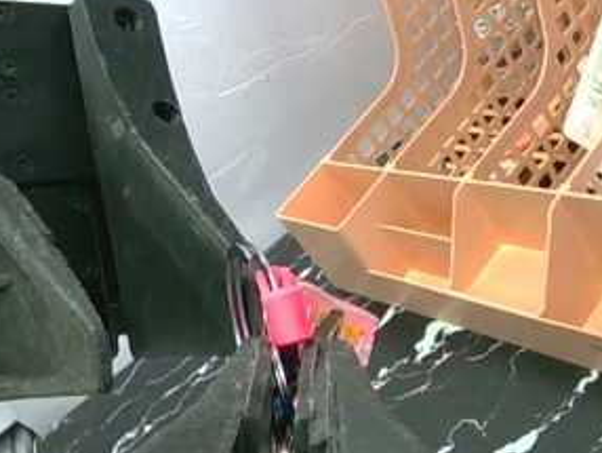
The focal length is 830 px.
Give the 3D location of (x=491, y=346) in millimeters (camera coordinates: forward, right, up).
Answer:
(558, 130, -82)

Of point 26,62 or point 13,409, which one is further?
point 13,409

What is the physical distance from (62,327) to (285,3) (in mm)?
655

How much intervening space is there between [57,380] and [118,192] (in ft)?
0.236

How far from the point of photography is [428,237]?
0.582 metres

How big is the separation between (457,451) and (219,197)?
394 millimetres

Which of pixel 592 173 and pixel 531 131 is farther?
pixel 531 131

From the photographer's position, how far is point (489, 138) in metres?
0.668

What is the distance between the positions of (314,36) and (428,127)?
0.678ft

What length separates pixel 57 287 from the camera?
15.5 cm

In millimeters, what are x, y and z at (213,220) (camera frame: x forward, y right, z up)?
(188, -19, 1)

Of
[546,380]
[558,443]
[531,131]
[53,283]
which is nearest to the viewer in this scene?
[53,283]

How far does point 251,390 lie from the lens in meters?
0.111

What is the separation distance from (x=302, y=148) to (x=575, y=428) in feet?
1.423

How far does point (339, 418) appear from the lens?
0.100 meters

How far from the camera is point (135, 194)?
210 millimetres

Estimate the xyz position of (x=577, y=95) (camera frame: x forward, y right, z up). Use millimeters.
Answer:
(572, 193, 91)

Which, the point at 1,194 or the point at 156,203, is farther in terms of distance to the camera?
the point at 156,203

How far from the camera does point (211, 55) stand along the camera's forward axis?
766 millimetres

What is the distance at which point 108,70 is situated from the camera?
0.219 m

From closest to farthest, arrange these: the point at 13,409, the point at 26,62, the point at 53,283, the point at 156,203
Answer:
1. the point at 53,283
2. the point at 156,203
3. the point at 26,62
4. the point at 13,409

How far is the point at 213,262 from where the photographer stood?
7.20 inches

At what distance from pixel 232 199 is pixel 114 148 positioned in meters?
0.606
